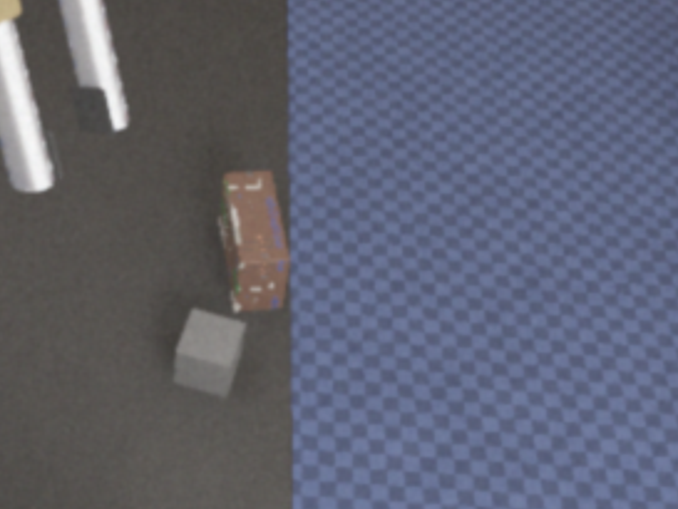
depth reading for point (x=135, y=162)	82 cm
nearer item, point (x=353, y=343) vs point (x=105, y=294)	Point (x=105, y=294)
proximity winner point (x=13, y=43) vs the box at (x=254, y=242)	Point (x=13, y=43)
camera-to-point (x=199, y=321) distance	71 cm
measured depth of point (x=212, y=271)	77 cm
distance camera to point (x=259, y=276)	73 cm
